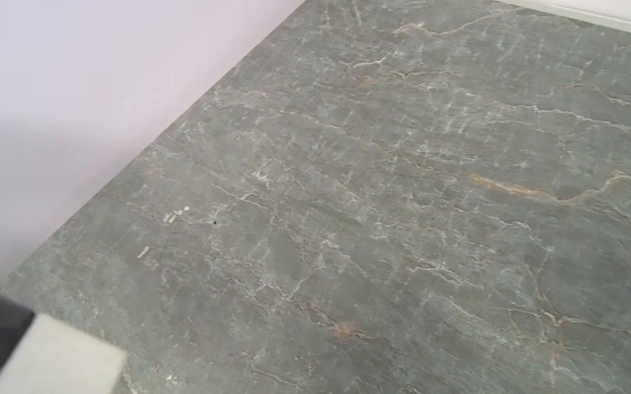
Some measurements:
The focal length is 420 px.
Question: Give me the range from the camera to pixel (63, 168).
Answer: 0.581 m, roughly.

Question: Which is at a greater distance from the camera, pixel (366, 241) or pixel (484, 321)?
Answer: It's pixel (366, 241).

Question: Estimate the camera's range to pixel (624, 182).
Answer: It's about 0.333 m away.

